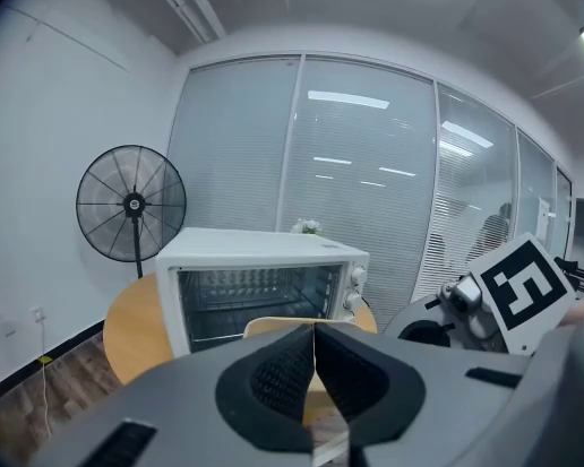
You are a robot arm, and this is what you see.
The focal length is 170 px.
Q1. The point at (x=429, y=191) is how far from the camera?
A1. 957 mm.

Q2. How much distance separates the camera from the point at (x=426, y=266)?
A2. 1015 mm.

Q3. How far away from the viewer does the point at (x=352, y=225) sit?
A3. 1080 mm.

